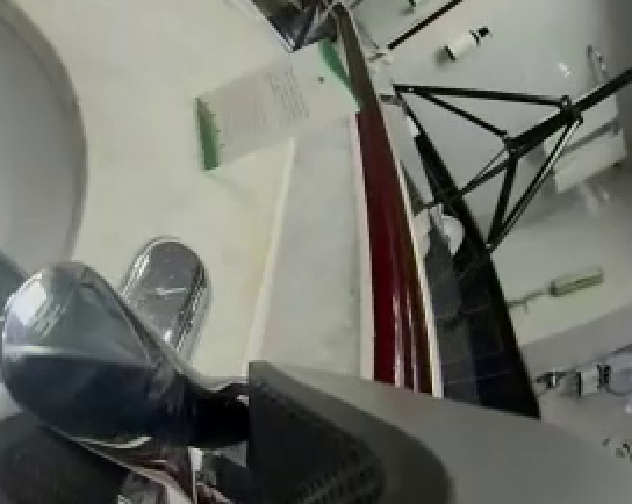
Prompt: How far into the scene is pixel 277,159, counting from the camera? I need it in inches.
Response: ~17.0 inches

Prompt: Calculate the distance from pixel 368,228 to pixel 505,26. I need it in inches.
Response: ~50.6 inches

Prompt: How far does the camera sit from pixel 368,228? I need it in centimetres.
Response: ~29.5 centimetres

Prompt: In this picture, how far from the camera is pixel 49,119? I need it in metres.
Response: ~0.193 metres

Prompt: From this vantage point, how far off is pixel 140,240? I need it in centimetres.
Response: ~21.9 centimetres

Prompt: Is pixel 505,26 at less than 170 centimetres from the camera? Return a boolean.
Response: true

